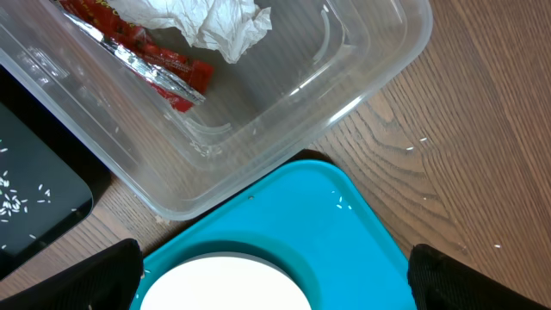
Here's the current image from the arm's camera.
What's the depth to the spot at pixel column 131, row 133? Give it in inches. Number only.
10.0
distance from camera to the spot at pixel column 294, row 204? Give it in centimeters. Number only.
28.0
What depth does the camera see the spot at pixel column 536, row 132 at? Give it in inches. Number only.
10.5
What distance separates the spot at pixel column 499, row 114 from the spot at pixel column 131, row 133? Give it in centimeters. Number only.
34.5
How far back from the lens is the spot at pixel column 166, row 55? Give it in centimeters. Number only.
20.7
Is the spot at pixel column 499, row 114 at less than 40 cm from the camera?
yes
